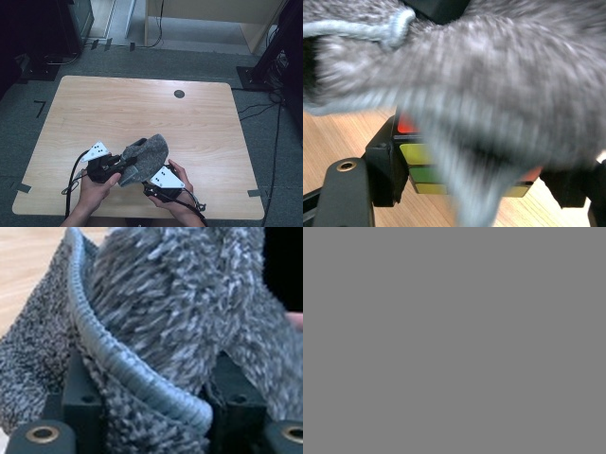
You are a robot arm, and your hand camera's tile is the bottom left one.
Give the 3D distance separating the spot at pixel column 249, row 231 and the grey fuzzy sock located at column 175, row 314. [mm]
I get 36 mm.
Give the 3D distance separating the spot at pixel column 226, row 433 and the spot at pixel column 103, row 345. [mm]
I get 32 mm.
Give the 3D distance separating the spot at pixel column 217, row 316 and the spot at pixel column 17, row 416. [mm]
I get 80 mm.
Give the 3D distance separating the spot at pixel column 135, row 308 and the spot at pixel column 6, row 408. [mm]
I get 74 mm.
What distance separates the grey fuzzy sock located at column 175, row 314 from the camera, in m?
Roughly 0.090 m from the viewpoint.
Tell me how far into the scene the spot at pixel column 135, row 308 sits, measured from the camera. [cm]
Maybe 9.3 cm.
